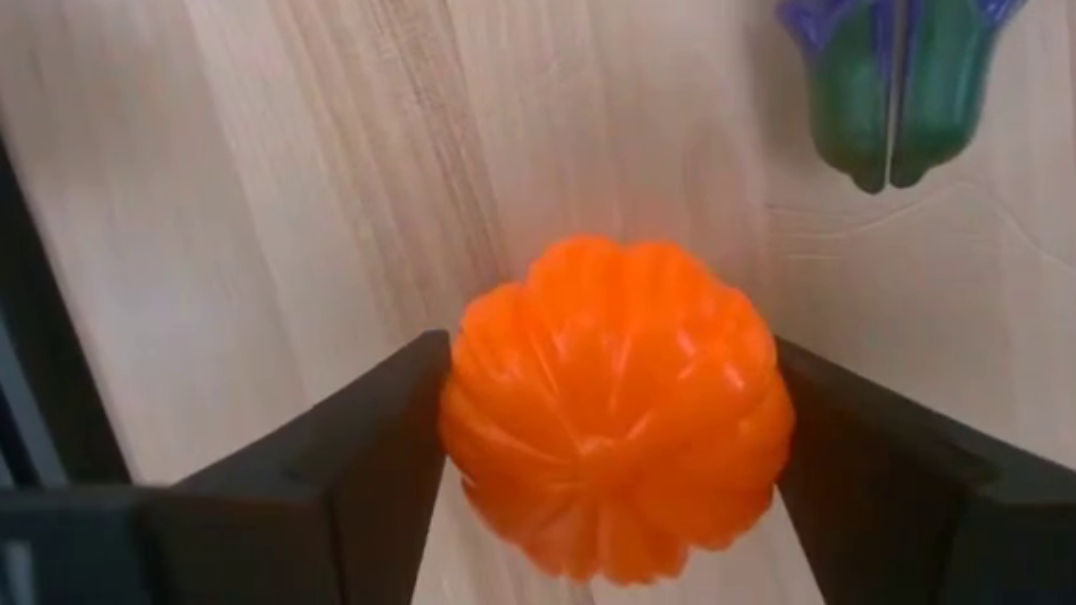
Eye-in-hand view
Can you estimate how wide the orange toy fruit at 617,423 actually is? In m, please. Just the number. 0.046
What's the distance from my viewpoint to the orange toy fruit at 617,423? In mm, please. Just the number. 75
